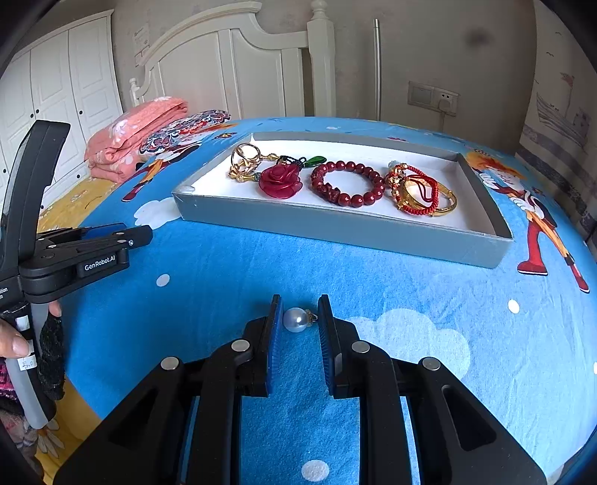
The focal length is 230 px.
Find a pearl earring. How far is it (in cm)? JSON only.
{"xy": [297, 320], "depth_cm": 12.1}
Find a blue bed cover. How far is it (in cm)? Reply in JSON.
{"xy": [231, 284], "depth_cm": 15.3}
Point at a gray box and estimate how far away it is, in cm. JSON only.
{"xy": [336, 228], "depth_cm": 16.0}
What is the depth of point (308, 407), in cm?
9.3
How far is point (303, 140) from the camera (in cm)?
29.0
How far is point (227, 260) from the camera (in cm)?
17.0
